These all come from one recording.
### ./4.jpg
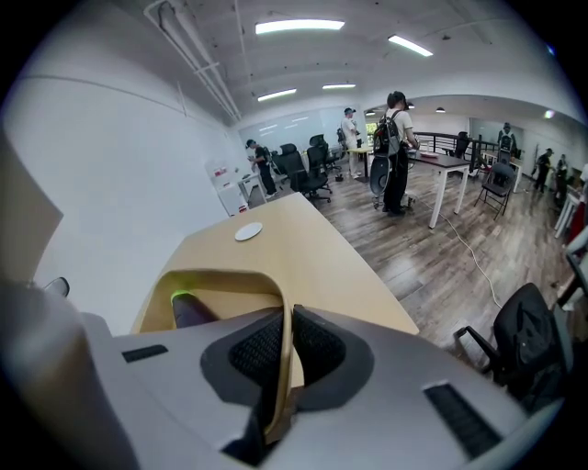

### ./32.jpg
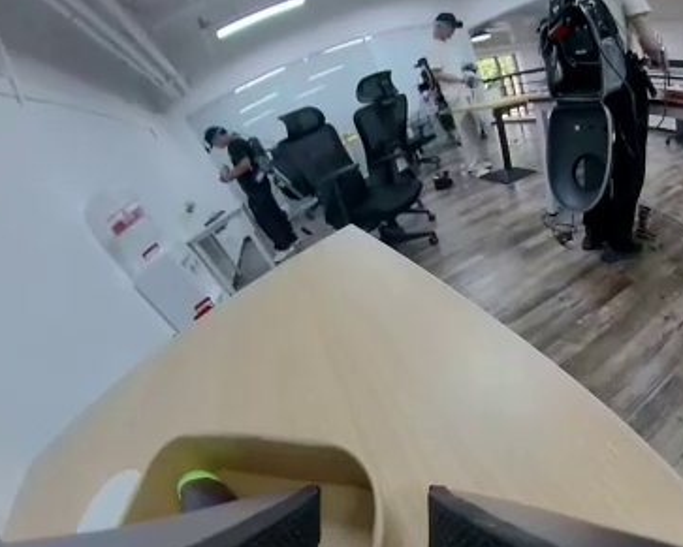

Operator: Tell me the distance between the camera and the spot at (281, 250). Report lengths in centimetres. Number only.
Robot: 317.0
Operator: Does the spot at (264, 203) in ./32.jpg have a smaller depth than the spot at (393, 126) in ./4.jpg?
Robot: No
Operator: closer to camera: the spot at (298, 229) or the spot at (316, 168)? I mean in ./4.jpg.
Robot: spot at (298, 229)
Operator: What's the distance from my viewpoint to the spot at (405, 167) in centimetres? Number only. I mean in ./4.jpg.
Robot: 118.0
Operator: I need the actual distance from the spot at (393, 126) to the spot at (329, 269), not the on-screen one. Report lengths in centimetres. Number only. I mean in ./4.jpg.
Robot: 162.4
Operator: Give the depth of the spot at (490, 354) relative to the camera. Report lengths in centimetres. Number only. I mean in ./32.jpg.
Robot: 15.6
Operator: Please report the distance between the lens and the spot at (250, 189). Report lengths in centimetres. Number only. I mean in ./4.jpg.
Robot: 443.1
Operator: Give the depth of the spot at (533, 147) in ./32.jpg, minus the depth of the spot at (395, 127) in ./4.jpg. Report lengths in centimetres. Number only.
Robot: 203.1
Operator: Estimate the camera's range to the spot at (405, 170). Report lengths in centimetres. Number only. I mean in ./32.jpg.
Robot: 206.8
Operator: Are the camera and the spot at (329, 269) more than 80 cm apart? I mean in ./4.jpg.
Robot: No
